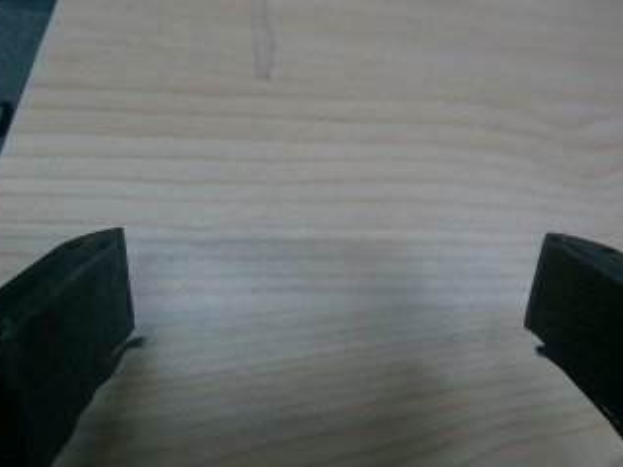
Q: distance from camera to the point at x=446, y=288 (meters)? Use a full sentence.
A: Seen from the camera, the point at x=446, y=288 lies at a depth of 0.130 meters.
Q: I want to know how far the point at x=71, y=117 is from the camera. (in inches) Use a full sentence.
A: The camera is separated from the point at x=71, y=117 by 5.3 inches.
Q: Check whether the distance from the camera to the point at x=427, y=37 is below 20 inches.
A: Yes
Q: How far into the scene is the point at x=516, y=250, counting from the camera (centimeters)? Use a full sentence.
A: The point at x=516, y=250 lies at roughly 14.2 centimeters from the camera.
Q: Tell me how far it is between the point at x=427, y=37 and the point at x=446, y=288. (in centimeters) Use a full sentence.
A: The point at x=446, y=288 lies at a distance from the point at x=427, y=37 of about 12.2 centimeters.
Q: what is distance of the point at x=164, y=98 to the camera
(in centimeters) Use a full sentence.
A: The range from the camera to the point at x=164, y=98 is 14.7 centimeters.
